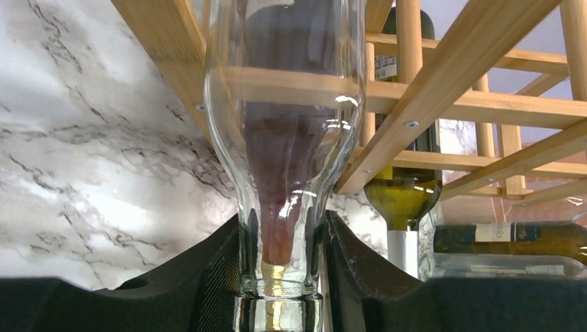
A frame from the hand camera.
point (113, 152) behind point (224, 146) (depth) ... 4 inches
